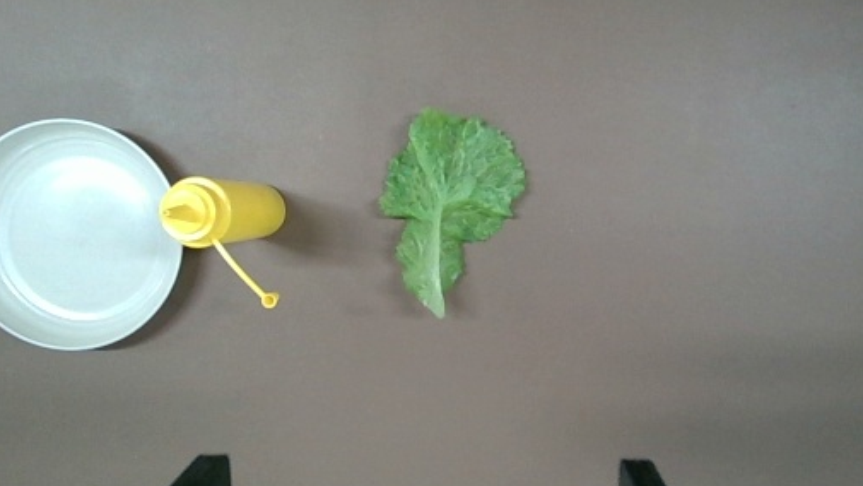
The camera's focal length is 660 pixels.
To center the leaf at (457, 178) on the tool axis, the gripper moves 0 millimeters to the right and 60 millimeters up.
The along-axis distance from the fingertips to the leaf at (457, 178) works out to 411 millimeters.
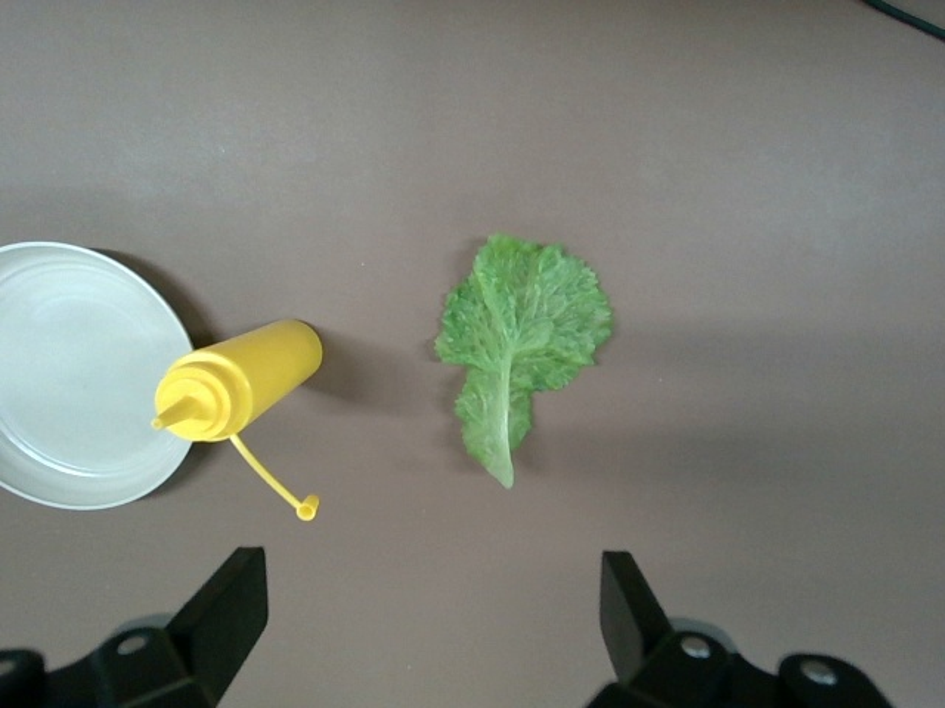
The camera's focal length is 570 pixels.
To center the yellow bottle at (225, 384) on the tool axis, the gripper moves 111 millimeters to the left and 33 millimeters up.
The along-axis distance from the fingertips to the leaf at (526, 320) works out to 245 millimeters.
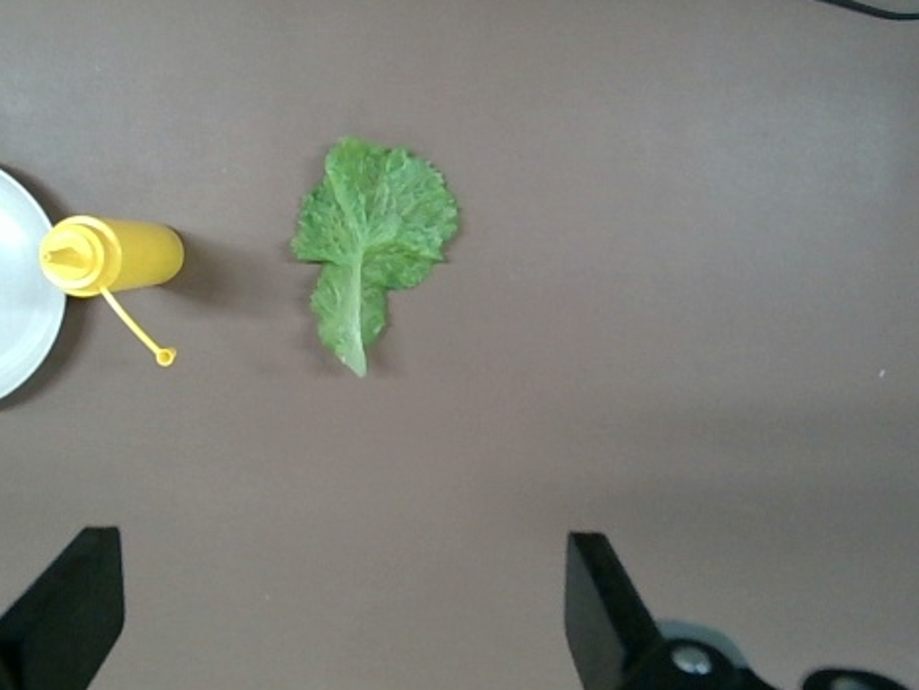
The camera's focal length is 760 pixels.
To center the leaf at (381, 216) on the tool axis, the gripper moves 0 millimeters to the right and 55 millimeters up.
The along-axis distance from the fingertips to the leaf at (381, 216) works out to 413 millimeters.
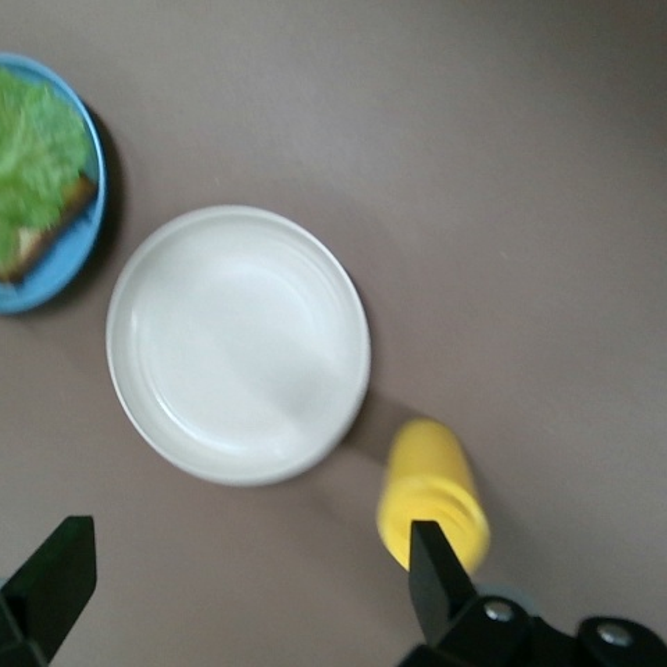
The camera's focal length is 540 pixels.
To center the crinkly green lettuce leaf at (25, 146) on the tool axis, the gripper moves 186 millimeters to the left and 173 millimeters up.
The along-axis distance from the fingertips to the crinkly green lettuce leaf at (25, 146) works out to 258 millimeters.
